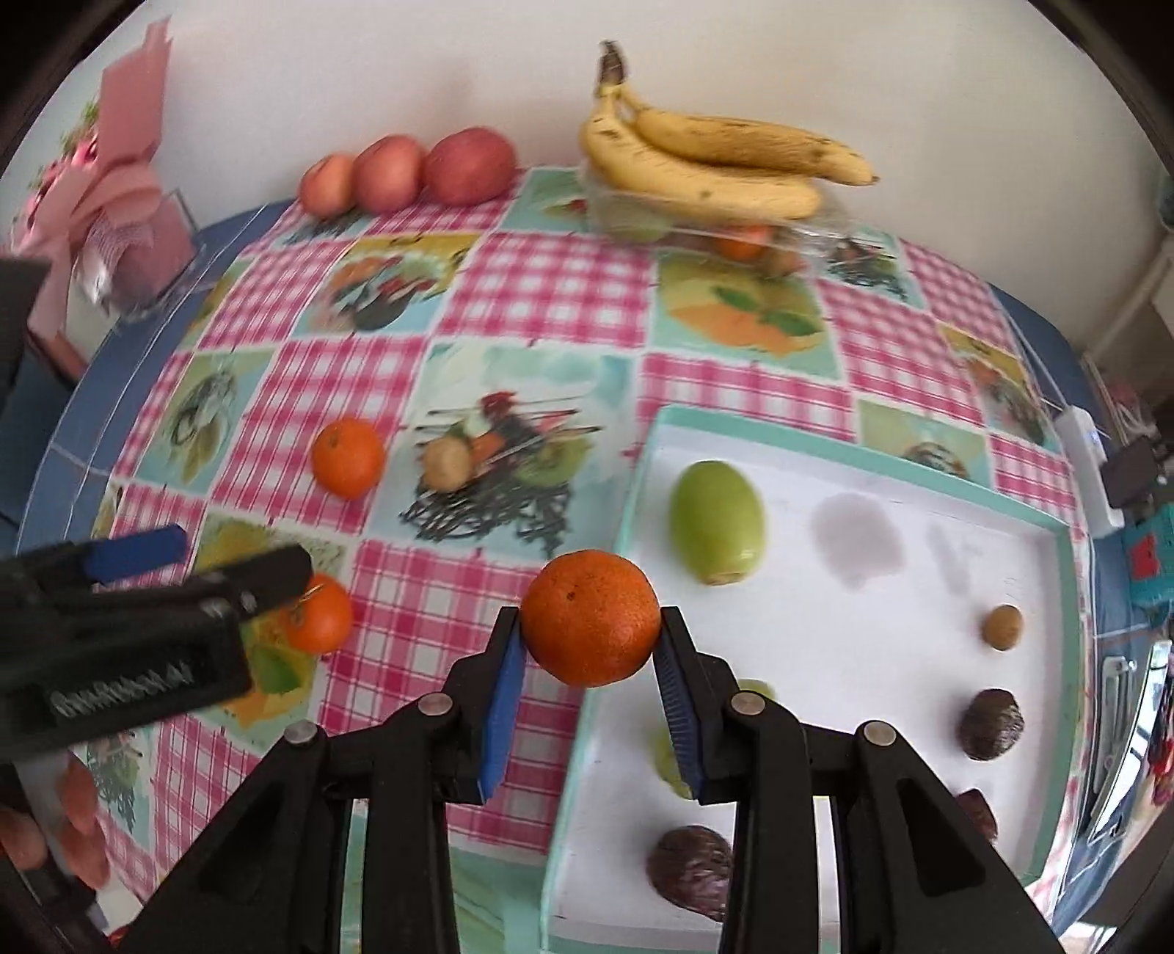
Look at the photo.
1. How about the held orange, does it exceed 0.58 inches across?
yes
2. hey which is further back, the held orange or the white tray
That would be the white tray.
